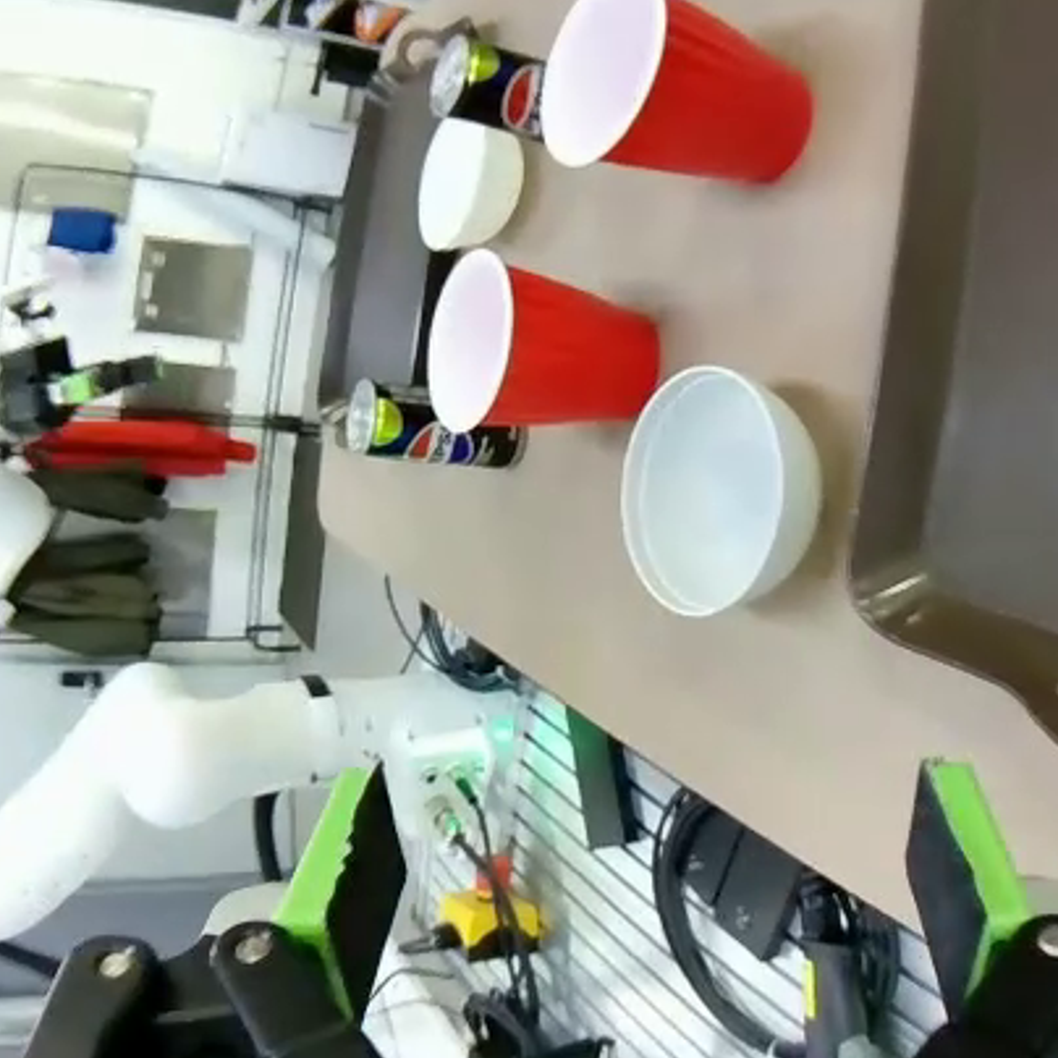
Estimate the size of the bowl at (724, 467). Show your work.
Real span: about 11.3 cm
Edge pixels: (721, 367), (721, 611)
Span in the image = 611 - 367 = 244 px
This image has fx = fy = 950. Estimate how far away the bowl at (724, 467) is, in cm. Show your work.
Depth = focal length * real span / span in the image = 950 * 11.3 / 244 = 44.0 cm
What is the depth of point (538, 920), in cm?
89.3
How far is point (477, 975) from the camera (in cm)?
92.3
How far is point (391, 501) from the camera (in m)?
0.879
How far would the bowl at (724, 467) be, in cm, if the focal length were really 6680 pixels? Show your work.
Depth = focal length * real span / span in the image = 6680 * 11.3 / 244 = 309.4 cm
